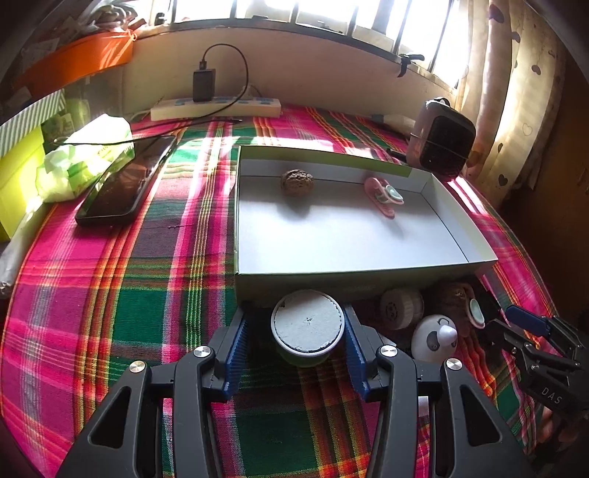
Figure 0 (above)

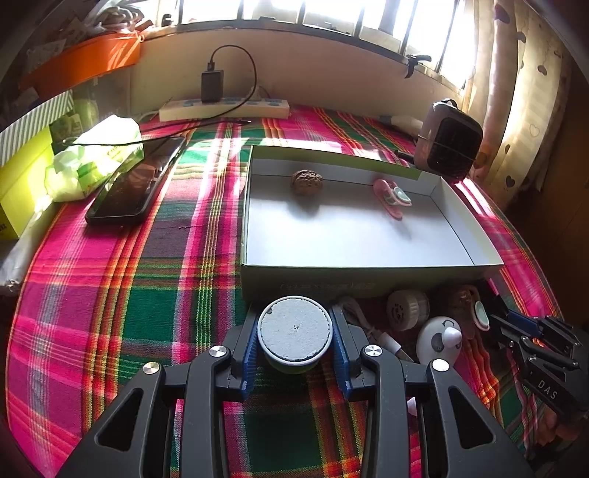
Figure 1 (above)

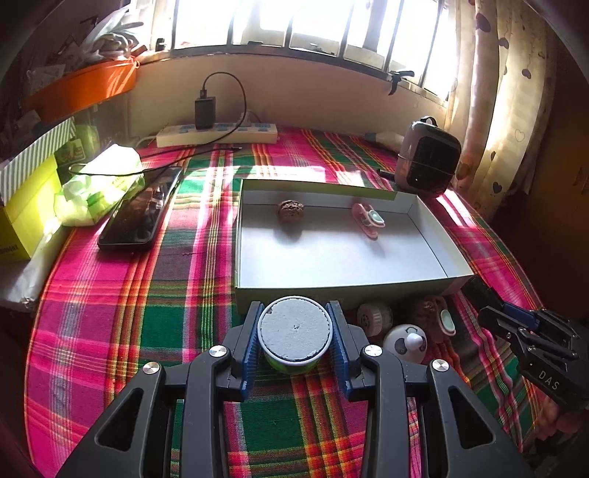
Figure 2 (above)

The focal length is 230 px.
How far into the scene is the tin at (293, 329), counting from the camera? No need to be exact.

About 4 inches.

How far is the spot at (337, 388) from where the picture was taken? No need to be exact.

About 5 inches.

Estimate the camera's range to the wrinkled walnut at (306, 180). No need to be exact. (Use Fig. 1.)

About 8 inches.

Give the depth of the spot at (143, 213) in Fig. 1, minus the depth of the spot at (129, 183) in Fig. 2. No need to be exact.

-3 inches.

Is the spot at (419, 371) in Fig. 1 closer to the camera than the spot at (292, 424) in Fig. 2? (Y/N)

Y.

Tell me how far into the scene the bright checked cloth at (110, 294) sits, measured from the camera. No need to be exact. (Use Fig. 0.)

About 4 inches.

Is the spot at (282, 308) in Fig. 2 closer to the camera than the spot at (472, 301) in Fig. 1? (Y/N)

Y.

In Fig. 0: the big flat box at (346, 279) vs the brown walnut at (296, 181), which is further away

The brown walnut.

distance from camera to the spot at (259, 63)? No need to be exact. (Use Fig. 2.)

About 15 inches.

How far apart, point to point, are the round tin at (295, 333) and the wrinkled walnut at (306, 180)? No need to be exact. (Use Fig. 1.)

About 6 inches.

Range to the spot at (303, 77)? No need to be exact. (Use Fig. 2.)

About 17 inches.

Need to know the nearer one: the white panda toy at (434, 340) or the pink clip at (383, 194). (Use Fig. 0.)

The white panda toy.

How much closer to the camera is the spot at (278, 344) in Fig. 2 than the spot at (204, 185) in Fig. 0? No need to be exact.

4 inches.

